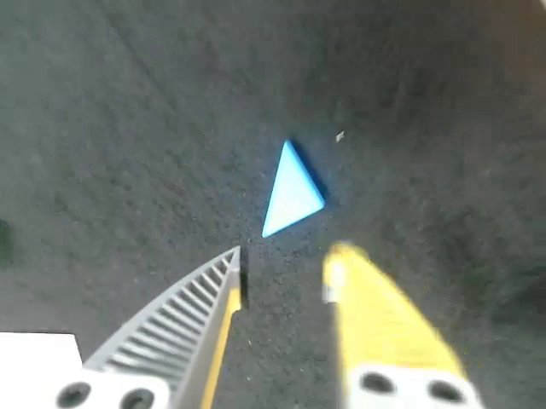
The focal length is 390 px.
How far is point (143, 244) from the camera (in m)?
0.219
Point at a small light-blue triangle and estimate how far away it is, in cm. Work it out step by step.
Position in the image: (292, 192)
Edge pixels: (273, 188), (323, 200)
Span in the image = sqrt((323 - 273)^2 + (200 - 188)^2) = 51 px
Actual span: about 2.5 cm
Depth = focal length * actual span / span in the image = 390 * 2.5 / 51 = 19.1 cm
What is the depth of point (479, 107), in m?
0.157
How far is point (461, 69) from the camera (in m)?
0.155
